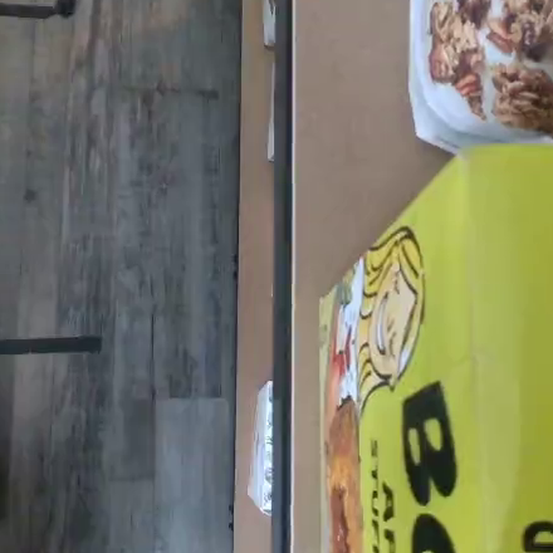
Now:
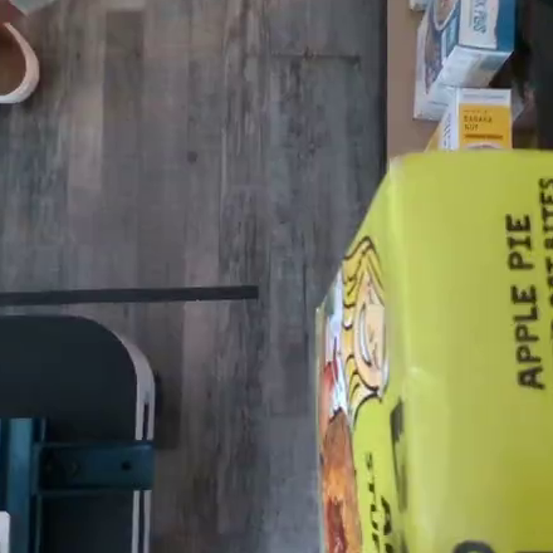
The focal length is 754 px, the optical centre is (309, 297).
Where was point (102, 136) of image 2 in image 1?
out of view
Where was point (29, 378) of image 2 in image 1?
out of view
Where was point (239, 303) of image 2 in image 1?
[79, 356]
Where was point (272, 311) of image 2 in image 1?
[115, 364]
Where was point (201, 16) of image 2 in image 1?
[45, 44]
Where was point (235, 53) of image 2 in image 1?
[81, 83]
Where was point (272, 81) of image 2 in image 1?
[121, 114]
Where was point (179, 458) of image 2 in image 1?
[4, 530]
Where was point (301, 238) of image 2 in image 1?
[149, 284]
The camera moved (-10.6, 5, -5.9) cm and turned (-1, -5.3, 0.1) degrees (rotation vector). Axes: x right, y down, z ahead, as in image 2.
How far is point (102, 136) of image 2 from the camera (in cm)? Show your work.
Match in image 1: out of view, so can't triangulate
Estimated depth ≈ 109.4 cm
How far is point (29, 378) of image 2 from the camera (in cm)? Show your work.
Match in image 1: out of view, so can't triangulate
Estimated depth ≈ 69.4 cm
